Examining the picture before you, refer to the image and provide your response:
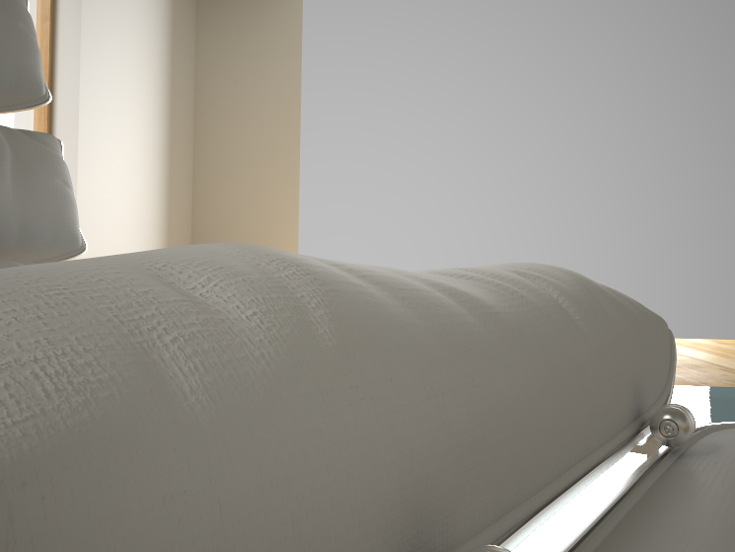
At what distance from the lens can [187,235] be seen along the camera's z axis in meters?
5.87

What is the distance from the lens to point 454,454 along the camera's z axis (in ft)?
0.78

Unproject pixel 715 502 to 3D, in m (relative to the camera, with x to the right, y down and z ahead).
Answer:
(0.14, 0.09, 0.36)

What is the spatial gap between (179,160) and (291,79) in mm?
979

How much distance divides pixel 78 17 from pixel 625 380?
12.8 feet

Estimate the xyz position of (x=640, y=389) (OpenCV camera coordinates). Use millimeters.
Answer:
(145, 60, 470)

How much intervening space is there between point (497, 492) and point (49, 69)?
3986 millimetres

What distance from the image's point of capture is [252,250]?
227mm

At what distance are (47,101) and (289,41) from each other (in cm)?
528

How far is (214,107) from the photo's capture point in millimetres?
5961

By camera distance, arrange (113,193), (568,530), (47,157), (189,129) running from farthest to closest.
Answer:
(189,129) > (113,193) > (568,530) > (47,157)

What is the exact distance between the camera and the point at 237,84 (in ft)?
19.5

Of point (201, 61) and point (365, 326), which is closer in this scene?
point (365, 326)

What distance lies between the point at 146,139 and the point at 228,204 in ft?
3.77

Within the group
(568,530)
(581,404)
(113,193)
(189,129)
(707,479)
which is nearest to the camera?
(581,404)

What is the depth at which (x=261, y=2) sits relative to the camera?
5.95 metres

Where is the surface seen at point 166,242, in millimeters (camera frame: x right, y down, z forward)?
(-1238, -206, 5338)

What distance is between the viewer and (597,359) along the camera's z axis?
40 cm

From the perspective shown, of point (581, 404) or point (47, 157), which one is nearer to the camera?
point (581, 404)

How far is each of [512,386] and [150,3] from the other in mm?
5035

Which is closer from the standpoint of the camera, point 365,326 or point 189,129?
point 365,326

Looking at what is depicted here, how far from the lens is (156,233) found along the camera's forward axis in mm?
5122

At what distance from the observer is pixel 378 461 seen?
20cm
